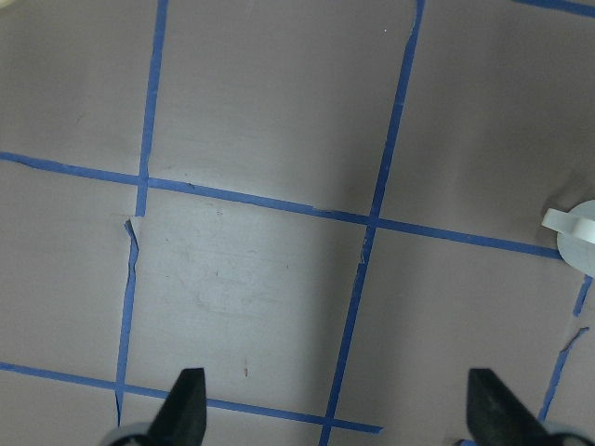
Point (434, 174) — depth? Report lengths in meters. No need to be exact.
About 0.44 m.
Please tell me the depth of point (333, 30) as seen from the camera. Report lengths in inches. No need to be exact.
Point (333, 30) sits about 16 in away.
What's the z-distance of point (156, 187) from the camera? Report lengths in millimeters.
Maybe 448 mm.
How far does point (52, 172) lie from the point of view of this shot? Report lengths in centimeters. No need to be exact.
Its depth is about 45 cm.
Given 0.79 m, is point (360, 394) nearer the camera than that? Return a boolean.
true
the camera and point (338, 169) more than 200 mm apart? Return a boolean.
true
